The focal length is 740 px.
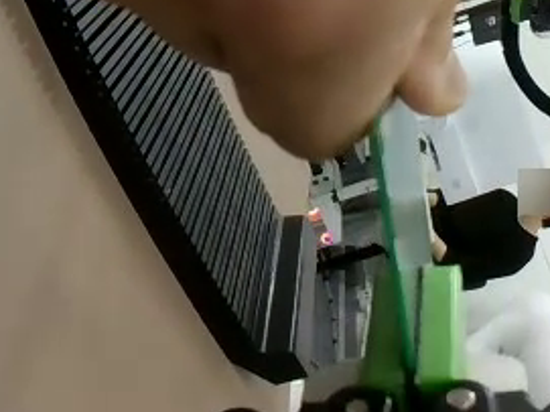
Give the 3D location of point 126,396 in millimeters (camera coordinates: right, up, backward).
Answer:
(-82, -104, -389)

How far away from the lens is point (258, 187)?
2.119 feet

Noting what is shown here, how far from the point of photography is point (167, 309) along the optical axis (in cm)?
46.6

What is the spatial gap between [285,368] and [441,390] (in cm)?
44.3

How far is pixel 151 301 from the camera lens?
0.45 metres

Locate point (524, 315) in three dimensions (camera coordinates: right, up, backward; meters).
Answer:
(0.297, -0.138, -0.850)

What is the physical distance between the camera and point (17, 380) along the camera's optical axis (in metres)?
0.31

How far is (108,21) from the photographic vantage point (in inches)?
17.63

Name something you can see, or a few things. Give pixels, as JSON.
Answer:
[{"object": "thin PCB", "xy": [396, 191]}]

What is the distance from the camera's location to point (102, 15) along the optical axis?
443 mm

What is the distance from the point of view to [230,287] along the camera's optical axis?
517mm

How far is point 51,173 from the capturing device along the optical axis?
1.256 ft

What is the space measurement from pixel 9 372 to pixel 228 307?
0.22 m
